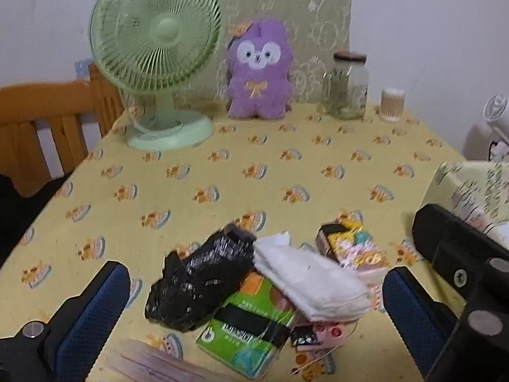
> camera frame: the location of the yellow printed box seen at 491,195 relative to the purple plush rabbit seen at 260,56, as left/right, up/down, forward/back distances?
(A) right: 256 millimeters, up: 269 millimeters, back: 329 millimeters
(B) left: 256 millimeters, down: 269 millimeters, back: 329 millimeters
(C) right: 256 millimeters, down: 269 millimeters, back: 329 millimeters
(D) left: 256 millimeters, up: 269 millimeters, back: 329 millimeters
C
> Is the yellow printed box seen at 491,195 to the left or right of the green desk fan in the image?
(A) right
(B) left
A
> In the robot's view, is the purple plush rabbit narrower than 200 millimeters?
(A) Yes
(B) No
A
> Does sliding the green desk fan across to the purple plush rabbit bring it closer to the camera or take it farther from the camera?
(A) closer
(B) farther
B
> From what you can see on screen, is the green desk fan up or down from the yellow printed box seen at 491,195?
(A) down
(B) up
B
